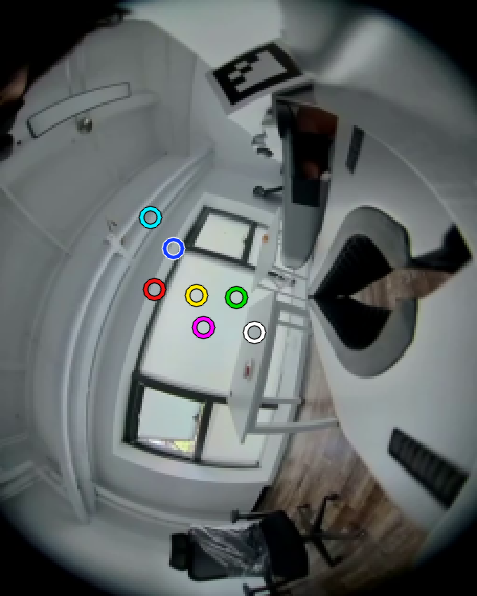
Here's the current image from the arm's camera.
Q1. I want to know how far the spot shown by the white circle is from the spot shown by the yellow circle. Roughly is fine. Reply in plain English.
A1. Estimated: 1.0 m.

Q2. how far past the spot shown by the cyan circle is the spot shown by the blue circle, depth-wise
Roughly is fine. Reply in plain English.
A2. 0.4 m more distance.

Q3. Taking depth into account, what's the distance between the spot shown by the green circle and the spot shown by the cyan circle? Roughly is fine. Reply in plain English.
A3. roughly 1.3 m

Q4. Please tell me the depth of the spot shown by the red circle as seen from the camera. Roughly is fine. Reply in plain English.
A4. Depth: 1.4 m.

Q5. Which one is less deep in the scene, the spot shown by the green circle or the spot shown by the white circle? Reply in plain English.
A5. Looks like the spot shown by the white circle.

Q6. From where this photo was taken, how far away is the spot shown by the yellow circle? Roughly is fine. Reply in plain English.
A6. 1.7 m from the camera.

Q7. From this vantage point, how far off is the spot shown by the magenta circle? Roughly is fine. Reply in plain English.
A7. 1.6 m.

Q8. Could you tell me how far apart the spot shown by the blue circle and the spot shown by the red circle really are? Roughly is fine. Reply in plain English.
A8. About 0.5 m, straight-line.

